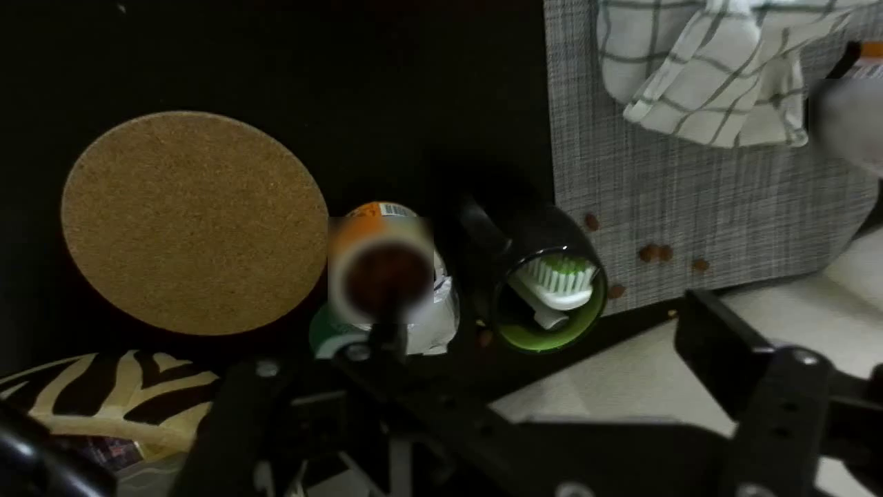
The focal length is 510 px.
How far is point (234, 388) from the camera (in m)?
0.100
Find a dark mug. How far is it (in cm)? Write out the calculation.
Position in the image: (516, 230)
Opposite edges: (459, 279), (596, 254)
Span in pixels = √((596 − 459)² + (279 − 254)²) = 139 px
Physical span ≈ 10.1 cm
Depth = focal length × physical span / span in pixels = 510 × 10.1 / 139 = 37.1 cm
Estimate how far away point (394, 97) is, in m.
0.373
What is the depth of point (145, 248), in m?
0.378
